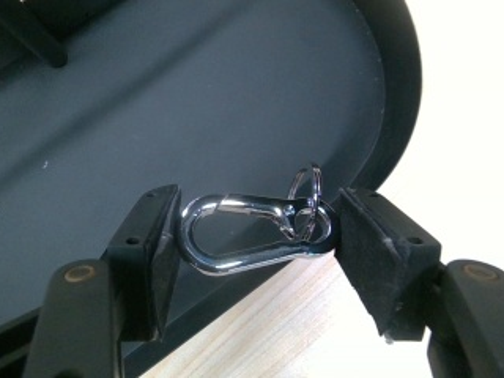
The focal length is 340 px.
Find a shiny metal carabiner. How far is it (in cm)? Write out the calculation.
Location: (301, 248)
Edge pixels: (181, 248), (329, 207)
Apparent size = sqrt((329 - 181)^2 + (248 - 207)^2) = 154 px
Physical size ≈ 4.5 cm
Distance from the camera = focal length * physical size / apparent size = 340 * 4.5 / 154 = 9.9 cm
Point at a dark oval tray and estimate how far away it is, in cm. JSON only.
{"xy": [208, 93], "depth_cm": 17.8}
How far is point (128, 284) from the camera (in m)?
0.071
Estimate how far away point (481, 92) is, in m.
0.195
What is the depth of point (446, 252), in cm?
19.2
